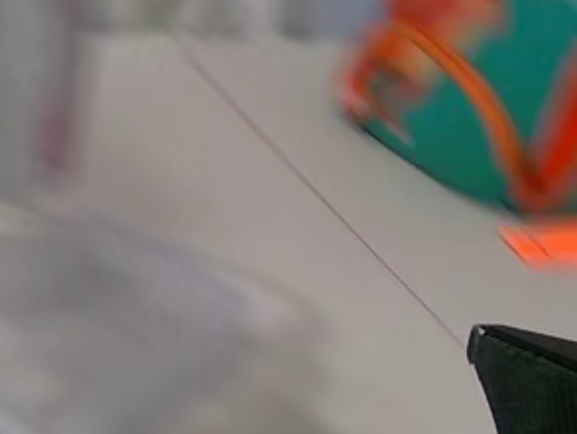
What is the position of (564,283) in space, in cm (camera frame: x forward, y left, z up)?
(47.5, -15.6, -3.9)

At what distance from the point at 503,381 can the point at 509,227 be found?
43.7cm

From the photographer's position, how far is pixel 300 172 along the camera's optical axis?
1.776 feet

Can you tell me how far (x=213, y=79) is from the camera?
2.201 ft

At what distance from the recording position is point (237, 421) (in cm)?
31.6

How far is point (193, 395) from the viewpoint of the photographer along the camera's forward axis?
1.056ft

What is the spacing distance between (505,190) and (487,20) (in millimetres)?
110

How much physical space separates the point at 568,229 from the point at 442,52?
0.143 m

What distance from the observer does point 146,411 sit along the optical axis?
0.307m

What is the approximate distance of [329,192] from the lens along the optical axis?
0.524m

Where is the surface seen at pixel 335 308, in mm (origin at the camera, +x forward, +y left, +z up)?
(403, -23, -47)

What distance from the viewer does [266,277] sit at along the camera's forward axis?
0.416 m

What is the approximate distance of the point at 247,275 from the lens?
414 millimetres

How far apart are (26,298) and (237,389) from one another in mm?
111

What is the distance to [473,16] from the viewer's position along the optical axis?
0.547 metres

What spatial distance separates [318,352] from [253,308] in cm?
4.0

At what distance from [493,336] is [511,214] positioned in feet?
1.484

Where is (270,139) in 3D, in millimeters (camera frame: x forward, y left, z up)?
(585, 15, 56)
